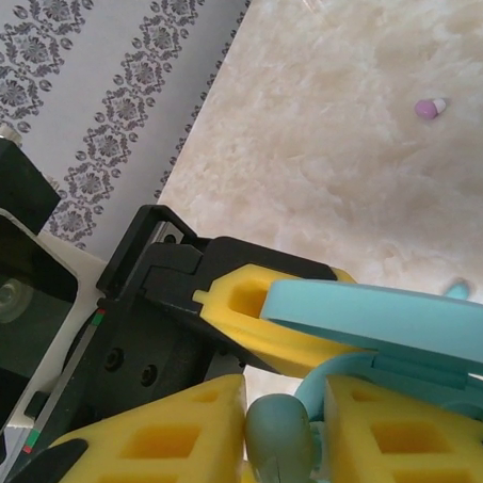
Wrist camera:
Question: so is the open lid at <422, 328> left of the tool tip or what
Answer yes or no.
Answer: no

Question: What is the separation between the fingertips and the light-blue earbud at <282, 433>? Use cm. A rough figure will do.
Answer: It's 1 centimeter.

